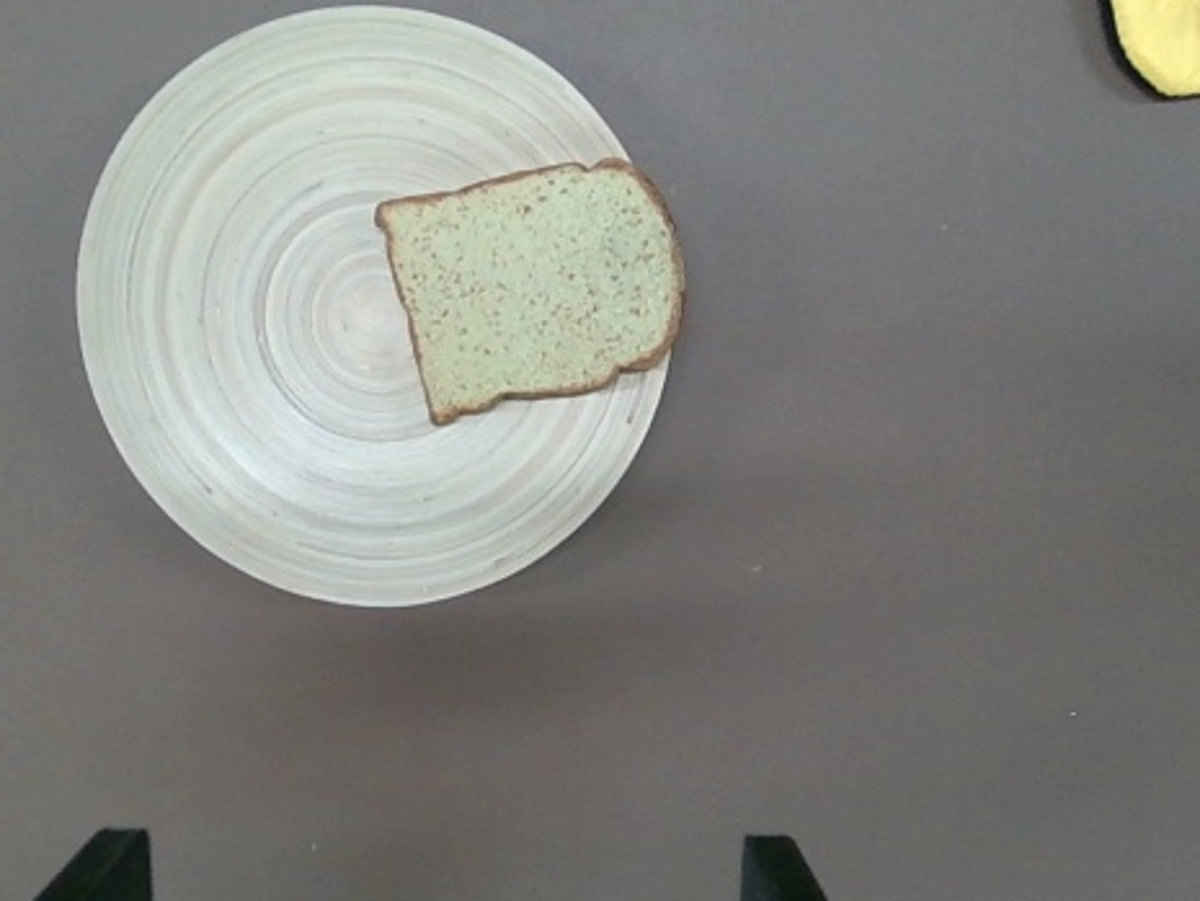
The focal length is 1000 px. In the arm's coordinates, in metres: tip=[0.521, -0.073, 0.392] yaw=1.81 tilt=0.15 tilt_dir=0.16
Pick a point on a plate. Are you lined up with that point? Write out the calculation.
Plate: at (261, 339)
Spot straight below the gripper: (502, 428)
Error right in the picture: about -0.127 m
Error up in the picture: about 0.049 m
Picture right, in the arm's axes = (cos(yaw), sin(yaw)) = (cos(1.81), sin(1.81)) = (-0.237, 0.972)
Picture up, in the arm's axes = (-sin(yaw), cos(yaw)) = (-0.972, -0.237)
Move = error right * picture right + error up * picture up = -0.127 * (-0.237, 0.972) + 0.049 * (-0.972, -0.237) = (-0.018, -0.135) m
Target = tip + move = (0.521, -0.073) + (-0.018, -0.135) = (0.503, -0.208) m
Length of the move = sqrt((-0.018)^2 + (-0.135)^2) = 0.136 m
Lined up (within 0.02 m)? 0.136 >= 0.02, so no
